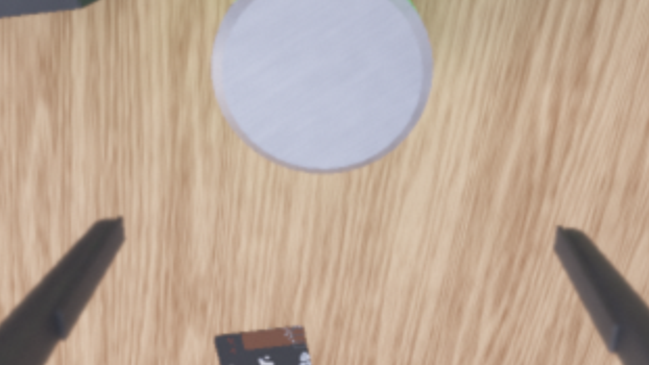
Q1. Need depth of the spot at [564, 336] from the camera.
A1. approximately 15.5 inches

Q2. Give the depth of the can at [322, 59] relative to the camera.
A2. approximately 8.4 inches

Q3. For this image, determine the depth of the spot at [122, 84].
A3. approximately 13.1 inches

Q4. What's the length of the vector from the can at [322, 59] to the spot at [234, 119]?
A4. approximately 1.4 inches

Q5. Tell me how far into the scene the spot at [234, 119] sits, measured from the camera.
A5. approximately 8.8 inches

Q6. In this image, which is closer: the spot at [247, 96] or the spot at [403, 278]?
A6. the spot at [247, 96]

